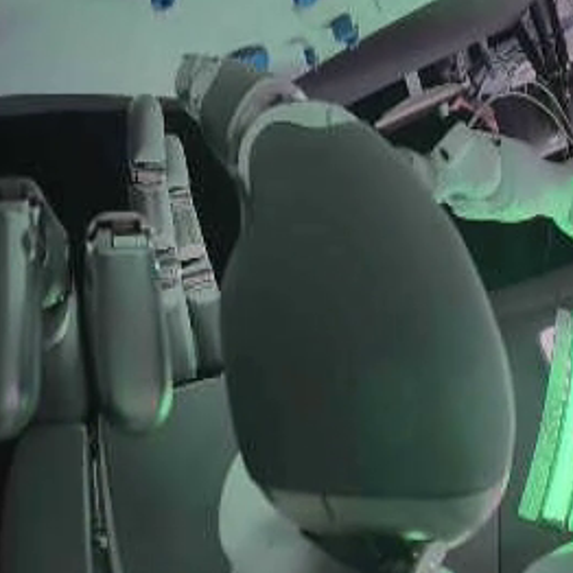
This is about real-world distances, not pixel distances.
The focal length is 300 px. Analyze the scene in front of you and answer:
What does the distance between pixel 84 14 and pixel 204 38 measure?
108 mm

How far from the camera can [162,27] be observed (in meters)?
0.155

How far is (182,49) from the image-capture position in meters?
0.192

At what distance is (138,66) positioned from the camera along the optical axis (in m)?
0.188

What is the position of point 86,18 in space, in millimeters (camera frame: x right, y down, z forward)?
(-114, -118, 109)

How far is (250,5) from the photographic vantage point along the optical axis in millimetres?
176

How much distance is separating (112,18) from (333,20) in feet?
0.691

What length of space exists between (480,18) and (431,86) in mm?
1287

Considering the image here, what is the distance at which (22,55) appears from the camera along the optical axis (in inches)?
4.10

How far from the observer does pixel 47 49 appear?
11.2 cm

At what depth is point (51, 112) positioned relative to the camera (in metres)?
0.191

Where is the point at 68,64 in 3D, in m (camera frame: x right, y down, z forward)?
(-0.150, -0.116, 0.138)

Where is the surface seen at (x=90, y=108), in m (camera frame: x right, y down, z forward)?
(-0.194, -0.134, 0.222)

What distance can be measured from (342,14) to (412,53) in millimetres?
355

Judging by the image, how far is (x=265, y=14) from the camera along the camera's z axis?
0.641 ft

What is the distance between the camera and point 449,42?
48.6cm
